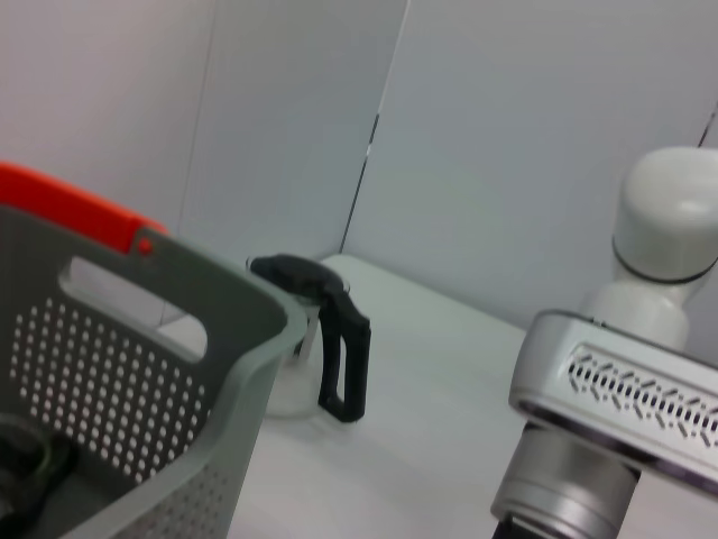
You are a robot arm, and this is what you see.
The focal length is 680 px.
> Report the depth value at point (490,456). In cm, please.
60.8 cm.
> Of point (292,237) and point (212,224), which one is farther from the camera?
Point (292,237).
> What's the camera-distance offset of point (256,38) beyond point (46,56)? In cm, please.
17.3 cm.
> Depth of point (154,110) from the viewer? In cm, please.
54.7 cm.
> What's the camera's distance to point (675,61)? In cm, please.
75.3 cm.
